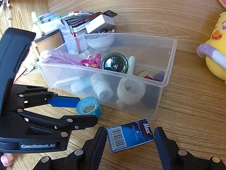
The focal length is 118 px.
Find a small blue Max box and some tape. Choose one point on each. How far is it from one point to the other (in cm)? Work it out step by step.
Small blue Max box: pixel (130, 135), depth ≈ 11.7 cm
Tape: pixel (89, 107), depth ≈ 19.6 cm
Gap across the image ≈ 7.5 cm
Depth gap = 19.6 - 11.7 = 7.9 cm
Straight-line distance = sqrt(gap across the image^2 + depth gap^2) = sqrt(7.5^2 + 7.9^2) = 10.9 cm
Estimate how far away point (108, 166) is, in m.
0.128
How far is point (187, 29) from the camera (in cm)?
27.6
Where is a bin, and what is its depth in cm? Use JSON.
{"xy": [170, 66], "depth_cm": 13.4}
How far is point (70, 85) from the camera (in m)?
0.197
